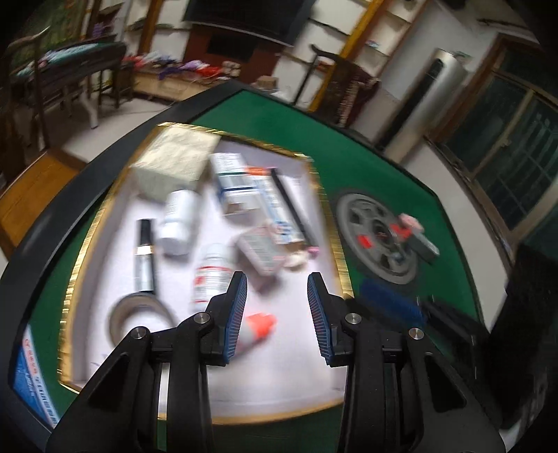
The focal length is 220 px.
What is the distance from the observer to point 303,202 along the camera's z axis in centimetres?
30.6

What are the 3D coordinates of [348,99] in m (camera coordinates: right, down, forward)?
(0.415, -0.746, 1.030)

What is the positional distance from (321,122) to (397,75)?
72.98 inches

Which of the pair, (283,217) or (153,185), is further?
(283,217)

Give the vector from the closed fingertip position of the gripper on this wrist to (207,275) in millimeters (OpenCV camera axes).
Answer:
(-55, 3, 33)

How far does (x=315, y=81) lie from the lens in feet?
5.775

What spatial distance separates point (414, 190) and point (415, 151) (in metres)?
1.637

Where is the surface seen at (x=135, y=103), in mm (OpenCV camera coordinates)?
(-1446, -1282, 1571)

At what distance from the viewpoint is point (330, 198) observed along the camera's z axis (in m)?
0.352

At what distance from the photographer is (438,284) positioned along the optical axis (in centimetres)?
34.3

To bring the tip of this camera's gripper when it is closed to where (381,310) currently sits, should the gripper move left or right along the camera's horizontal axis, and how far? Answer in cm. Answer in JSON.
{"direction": "right", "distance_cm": 6.6}

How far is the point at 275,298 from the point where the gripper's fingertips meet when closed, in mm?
82

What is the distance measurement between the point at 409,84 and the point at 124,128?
2.715m

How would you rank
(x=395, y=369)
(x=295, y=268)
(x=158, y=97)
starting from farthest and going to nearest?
(x=158, y=97) > (x=295, y=268) > (x=395, y=369)

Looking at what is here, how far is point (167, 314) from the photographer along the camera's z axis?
0.148 m

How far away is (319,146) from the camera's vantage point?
475mm

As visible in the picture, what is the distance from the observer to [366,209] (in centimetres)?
37.7

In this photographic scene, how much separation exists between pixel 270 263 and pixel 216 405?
13.4cm

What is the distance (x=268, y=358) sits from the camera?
0.165 meters

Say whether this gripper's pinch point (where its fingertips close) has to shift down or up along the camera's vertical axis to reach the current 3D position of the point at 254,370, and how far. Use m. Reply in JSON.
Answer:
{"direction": "down", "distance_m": 0.086}

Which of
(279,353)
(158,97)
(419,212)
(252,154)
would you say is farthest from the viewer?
(158,97)

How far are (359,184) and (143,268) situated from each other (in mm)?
422

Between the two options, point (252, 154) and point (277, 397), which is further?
point (252, 154)

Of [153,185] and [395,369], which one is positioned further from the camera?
[153,185]

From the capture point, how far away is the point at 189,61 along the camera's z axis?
1702 millimetres

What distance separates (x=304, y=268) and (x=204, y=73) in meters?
2.302

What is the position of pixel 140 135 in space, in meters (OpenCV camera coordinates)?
(-0.211, -0.144, 0.262)
